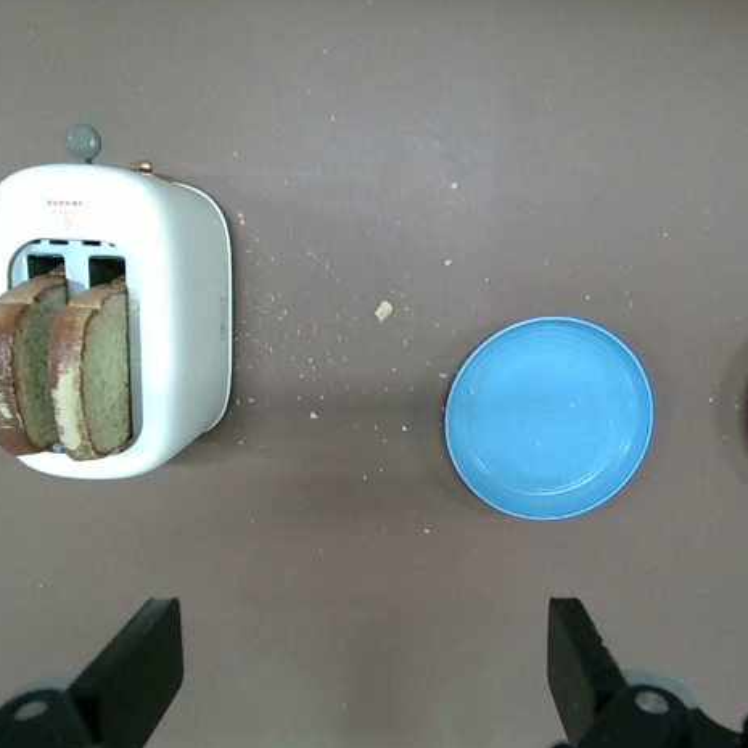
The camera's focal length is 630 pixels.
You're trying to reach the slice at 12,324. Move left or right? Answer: left
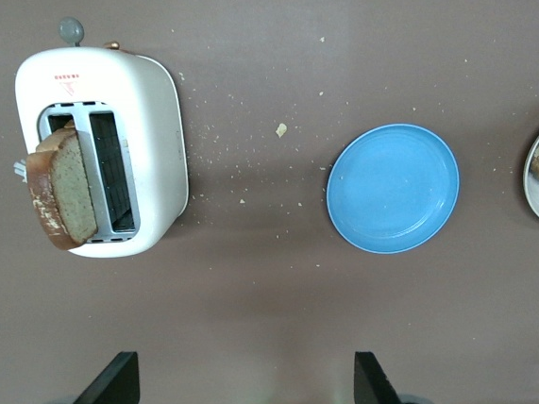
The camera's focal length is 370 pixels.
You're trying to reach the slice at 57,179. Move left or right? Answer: left
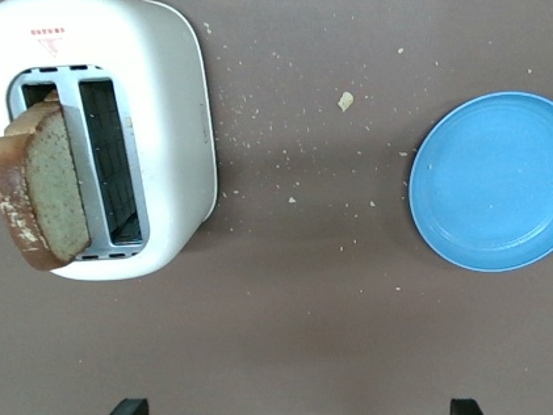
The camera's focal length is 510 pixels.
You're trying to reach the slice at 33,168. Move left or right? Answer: left
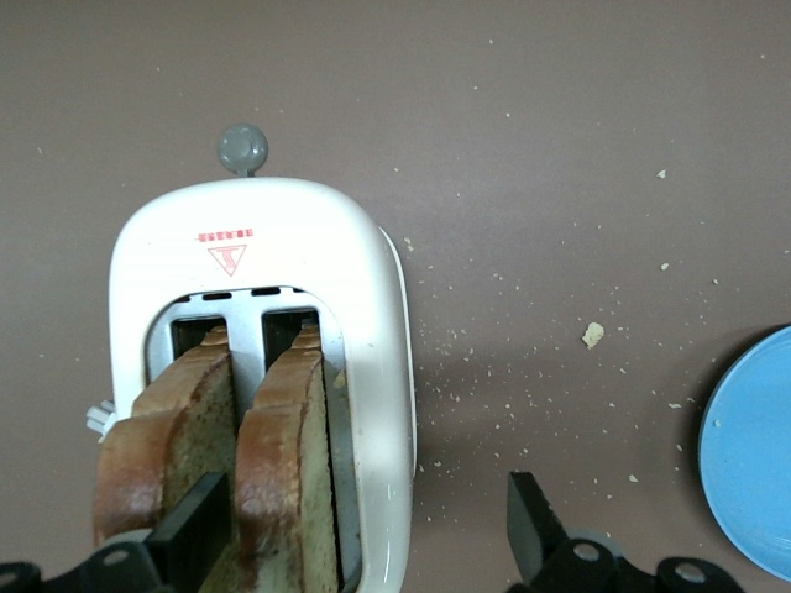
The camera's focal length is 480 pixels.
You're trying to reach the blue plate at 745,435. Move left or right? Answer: right
